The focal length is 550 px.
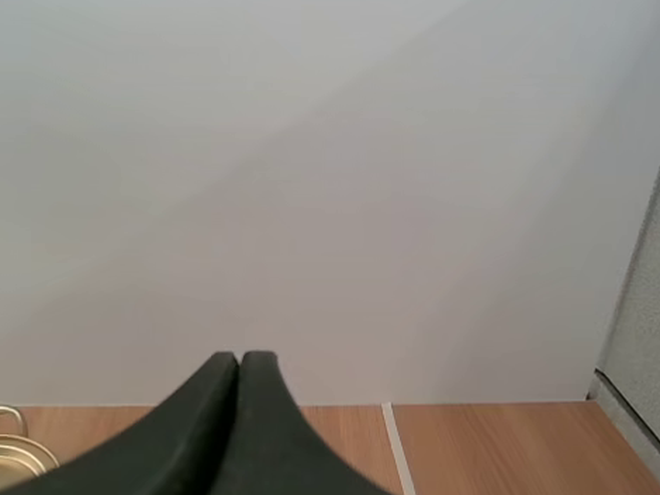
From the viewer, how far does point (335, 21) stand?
47.4 cm

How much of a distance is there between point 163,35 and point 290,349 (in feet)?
1.179

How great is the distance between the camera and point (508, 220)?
1.910 ft

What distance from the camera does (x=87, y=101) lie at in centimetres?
48.3

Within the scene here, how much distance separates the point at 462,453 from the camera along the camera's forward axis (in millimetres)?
619

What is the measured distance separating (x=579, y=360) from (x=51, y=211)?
0.623 m

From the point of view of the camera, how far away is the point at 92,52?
464mm

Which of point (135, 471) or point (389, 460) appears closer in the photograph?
point (135, 471)

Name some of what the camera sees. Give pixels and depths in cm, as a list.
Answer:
- table (484, 461): 61.0 cm

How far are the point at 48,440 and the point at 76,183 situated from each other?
29.3 cm

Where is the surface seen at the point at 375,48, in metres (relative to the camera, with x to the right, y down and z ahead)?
(0.040, -0.180, 0.488)

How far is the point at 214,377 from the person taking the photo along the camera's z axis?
98mm

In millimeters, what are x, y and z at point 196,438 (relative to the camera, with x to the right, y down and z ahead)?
(-18, 26, 74)

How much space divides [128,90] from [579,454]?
61.2 centimetres

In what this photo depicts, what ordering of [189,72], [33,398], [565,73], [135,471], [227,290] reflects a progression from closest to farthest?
1. [135,471]
2. [189,72]
3. [565,73]
4. [227,290]
5. [33,398]

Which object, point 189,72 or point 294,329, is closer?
point 189,72

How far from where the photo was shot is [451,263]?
1.963ft

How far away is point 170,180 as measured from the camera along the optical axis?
0.525 meters
